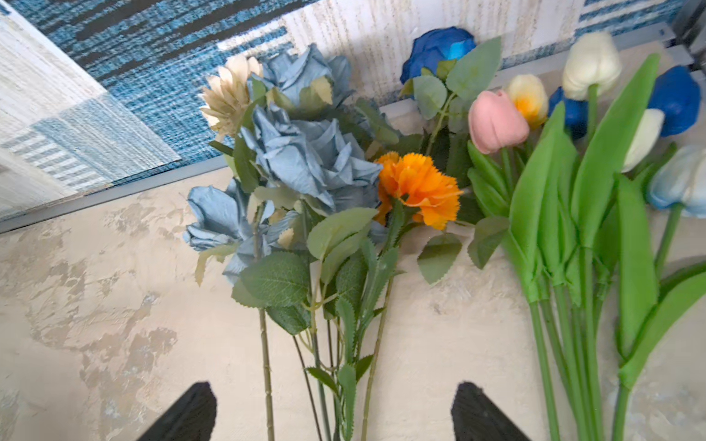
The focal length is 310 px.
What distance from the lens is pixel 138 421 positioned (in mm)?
273

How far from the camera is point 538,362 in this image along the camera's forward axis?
216mm

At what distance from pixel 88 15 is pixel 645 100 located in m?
0.425

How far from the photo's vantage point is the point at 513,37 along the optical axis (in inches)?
12.20

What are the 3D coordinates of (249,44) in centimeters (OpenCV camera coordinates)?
(-10.0, -15.7, 29.5)

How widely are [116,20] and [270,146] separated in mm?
221

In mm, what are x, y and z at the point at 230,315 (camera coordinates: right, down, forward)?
(-119, 86, 291)

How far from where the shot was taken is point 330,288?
20.9 cm

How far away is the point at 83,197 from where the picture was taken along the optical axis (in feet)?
1.438

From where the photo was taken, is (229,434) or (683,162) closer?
(683,162)

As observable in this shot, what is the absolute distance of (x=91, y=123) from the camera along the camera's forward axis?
0.353 m

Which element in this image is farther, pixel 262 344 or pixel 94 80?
pixel 94 80

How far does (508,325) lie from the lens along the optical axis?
22.9cm

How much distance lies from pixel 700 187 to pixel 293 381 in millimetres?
300

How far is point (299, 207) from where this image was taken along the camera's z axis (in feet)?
0.682

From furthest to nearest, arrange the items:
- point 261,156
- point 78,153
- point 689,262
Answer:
point 78,153 → point 689,262 → point 261,156

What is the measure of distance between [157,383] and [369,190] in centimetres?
26.9

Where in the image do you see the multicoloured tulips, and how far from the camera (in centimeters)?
[583, 204], 21.5 centimeters
